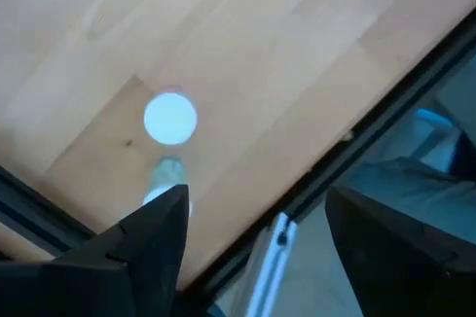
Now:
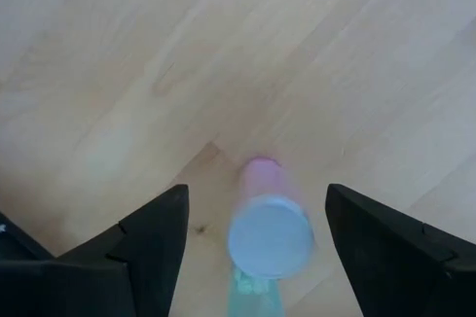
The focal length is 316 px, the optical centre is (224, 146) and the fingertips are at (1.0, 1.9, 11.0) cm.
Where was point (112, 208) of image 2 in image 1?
[55, 128]
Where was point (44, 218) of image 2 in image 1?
out of view
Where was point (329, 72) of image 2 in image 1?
[220, 23]
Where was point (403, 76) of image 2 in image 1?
[266, 29]
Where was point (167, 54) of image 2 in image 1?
[101, 6]
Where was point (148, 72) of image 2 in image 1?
[85, 19]
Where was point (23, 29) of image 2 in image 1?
out of view
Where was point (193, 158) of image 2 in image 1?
[121, 87]
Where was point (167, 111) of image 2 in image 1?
[100, 50]
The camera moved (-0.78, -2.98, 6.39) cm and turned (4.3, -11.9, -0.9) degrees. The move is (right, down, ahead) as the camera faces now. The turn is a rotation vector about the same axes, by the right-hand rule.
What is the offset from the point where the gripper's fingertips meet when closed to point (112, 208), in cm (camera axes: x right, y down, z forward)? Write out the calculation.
In image 1: (55, 128)
Lens distortion: small
Corrected for the turn = (55, 128) rotated by (-4.3, 11.9, 0.9) degrees = (132, 150)
Disparity in y = 150 - 208 = -58 px
Pixels from centre = 150 - 146 = 4 px
Depth = (focal length * move down - pixels from centre * move ahead) / disparity = (316 * (-2.98) - 4 * 6.39) / (-58) = (-941.68 - 25.56) / (-58) = -967.24 / (-58) = 16.7 cm
Right of the camera = (x - centre x) * depth / focal length = (112 - 224) * 16.7 / 316 = -5.9 cm
Down from the camera = (y - centre y) * depth / focal length = (208 - 146) * 16.7 / 316 = 3.3 cm
Offset = (right, down, depth) - fingertips = (-5.9, 3.3, 16.7) - (1.0, 1.9, 11.0) = (-6.9, 1.4, 5.7) cm
Between the fingers? no
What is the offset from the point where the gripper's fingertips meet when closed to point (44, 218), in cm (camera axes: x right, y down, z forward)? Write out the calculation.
In image 1: out of view, so can't triangulate
Depth by eye ≈ 17.0 cm
Right of the camera = (x - centre x) * depth / focal length = (44 - 224) * 17.0 / 316 = -9.7 cm
Down from the camera = (y - centre y) * depth / focal length = (218 - 146) * 17.0 / 316 = 3.9 cm
Offset = (right, down, depth) - fingertips = (-9.7, 3.9, 17.0) - (1.0, 1.9, 11.0) = (-10.7, 2.0, 6.0) cm
Between the fingers? no
